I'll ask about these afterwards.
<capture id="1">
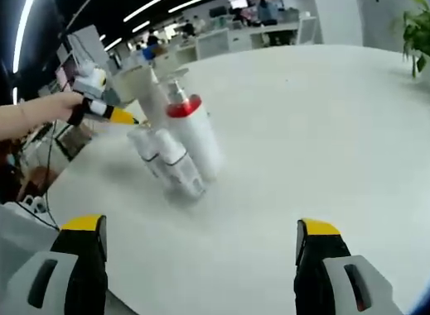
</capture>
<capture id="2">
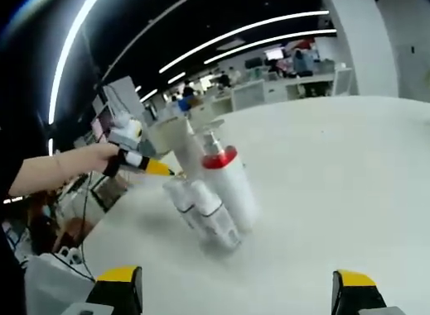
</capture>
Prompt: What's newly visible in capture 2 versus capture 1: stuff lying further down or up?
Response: up

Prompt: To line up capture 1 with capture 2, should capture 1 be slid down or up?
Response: down

